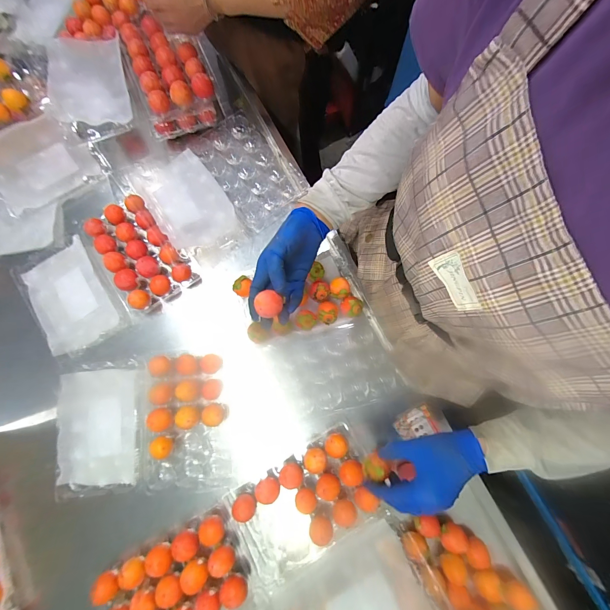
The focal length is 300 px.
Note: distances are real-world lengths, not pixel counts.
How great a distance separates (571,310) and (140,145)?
774mm

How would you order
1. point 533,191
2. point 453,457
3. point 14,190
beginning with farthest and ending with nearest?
1. point 14,190
2. point 453,457
3. point 533,191

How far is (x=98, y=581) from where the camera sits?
44.9cm

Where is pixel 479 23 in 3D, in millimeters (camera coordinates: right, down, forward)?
(119, -191, 201)

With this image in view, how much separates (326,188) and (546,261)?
289 mm

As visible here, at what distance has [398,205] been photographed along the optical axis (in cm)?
31.0

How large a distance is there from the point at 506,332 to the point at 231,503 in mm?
498

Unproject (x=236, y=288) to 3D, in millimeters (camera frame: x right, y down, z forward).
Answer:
(-125, -29, 538)

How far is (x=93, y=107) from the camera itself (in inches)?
21.63

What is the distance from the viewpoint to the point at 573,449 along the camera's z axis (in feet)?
1.087

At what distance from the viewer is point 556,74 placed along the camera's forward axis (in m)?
0.165

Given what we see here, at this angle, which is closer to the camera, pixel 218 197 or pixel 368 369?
pixel 368 369

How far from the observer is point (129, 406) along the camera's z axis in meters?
0.526

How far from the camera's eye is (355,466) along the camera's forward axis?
0.482 metres

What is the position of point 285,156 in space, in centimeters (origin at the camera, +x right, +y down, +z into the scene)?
(-4.0, -30.6, 61.1)

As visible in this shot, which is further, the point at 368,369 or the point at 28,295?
the point at 28,295

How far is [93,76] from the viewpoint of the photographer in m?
0.549

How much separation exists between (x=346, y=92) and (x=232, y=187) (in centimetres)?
88.9

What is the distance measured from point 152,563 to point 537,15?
0.719m

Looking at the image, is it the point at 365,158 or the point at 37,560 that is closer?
the point at 365,158

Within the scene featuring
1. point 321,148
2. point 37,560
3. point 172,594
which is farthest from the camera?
point 321,148

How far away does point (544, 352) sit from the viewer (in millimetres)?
216

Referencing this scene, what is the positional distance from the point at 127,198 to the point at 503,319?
62.7 centimetres
